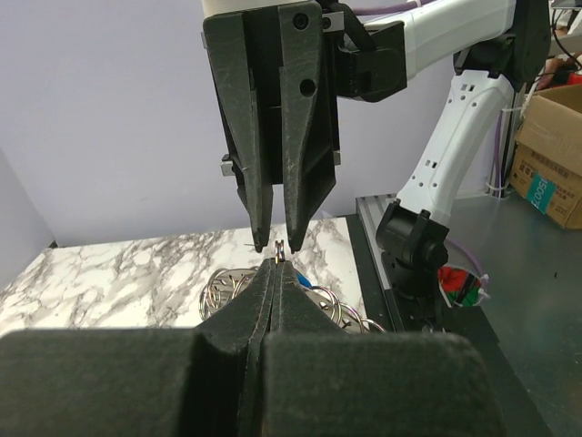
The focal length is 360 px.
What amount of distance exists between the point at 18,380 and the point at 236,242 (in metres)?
0.723

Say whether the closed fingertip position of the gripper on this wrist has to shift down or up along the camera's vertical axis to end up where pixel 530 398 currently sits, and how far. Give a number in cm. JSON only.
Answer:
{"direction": "down", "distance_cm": 17.9}

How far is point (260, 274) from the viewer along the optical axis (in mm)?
123

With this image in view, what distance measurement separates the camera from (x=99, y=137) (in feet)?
2.425

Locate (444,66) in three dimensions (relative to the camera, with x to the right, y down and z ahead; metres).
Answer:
(0.286, -0.297, 0.671)

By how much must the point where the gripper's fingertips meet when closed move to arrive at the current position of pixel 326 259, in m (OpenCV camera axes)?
(0.068, 0.048, 0.511)

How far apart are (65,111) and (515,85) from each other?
0.782m

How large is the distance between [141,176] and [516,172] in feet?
2.599

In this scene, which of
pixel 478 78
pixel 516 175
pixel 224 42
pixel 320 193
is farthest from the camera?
pixel 516 175

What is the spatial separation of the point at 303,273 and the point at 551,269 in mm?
400

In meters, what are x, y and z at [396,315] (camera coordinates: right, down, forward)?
(0.151, 0.136, 0.523)

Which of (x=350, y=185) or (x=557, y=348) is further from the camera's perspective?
(x=350, y=185)

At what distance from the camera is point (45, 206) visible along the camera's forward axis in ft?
2.719

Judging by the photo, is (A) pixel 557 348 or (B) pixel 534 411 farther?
(A) pixel 557 348

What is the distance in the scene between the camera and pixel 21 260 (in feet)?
2.547

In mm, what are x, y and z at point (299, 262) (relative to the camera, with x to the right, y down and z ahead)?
(11, 74, 663)

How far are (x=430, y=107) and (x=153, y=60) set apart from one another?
21.43 inches

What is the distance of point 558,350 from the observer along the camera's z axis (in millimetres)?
441

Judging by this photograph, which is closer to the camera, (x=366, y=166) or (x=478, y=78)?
(x=478, y=78)

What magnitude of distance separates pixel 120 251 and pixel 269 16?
71.8cm

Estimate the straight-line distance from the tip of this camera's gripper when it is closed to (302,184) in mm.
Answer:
46

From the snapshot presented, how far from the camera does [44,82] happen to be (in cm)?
68.1

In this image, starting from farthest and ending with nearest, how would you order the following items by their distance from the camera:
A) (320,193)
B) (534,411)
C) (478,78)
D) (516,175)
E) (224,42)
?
1. (516,175)
2. (478,78)
3. (534,411)
4. (320,193)
5. (224,42)

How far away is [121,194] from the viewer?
81.1 cm

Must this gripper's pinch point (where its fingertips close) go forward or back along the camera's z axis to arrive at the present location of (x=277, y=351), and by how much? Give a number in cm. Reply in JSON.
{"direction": "back", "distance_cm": 11.6}

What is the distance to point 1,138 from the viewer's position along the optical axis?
2.429 feet

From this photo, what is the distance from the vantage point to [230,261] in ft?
2.276
